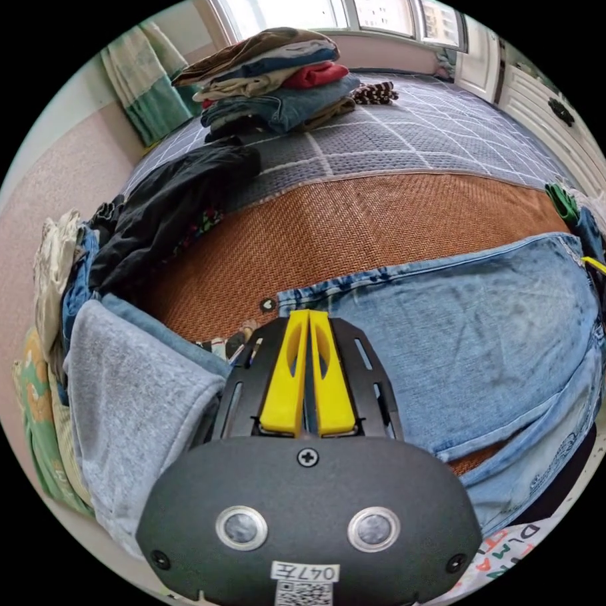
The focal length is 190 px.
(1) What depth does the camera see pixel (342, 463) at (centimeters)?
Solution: approx. 4.1 centimeters
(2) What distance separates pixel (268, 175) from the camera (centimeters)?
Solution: approx. 28.8 centimeters
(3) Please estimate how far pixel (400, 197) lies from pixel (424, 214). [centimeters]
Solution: approx. 4.5 centimeters
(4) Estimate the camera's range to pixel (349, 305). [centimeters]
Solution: approx. 18.9 centimeters
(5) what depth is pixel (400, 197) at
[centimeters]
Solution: approx. 23.5 centimeters
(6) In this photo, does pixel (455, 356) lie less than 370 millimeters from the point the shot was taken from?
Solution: yes
